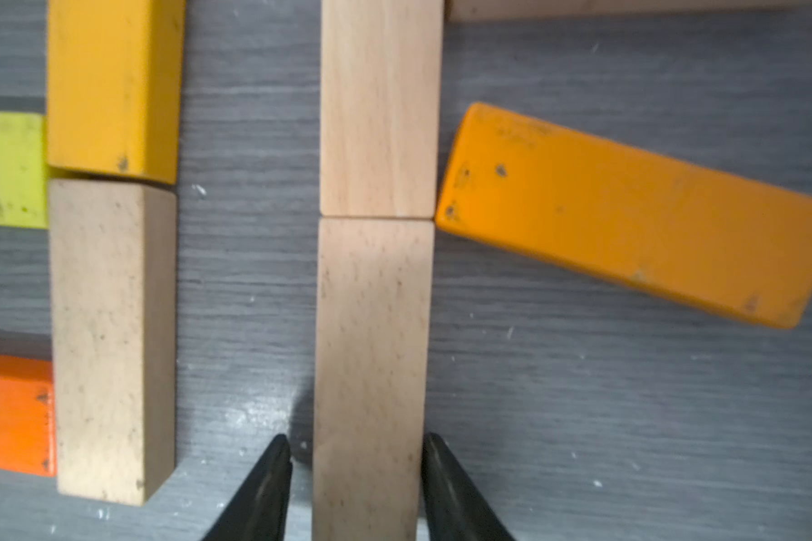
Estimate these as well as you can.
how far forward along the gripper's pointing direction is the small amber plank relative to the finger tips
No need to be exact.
Approximately 1 centimetre.
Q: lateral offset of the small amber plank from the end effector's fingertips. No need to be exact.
6 centimetres right.
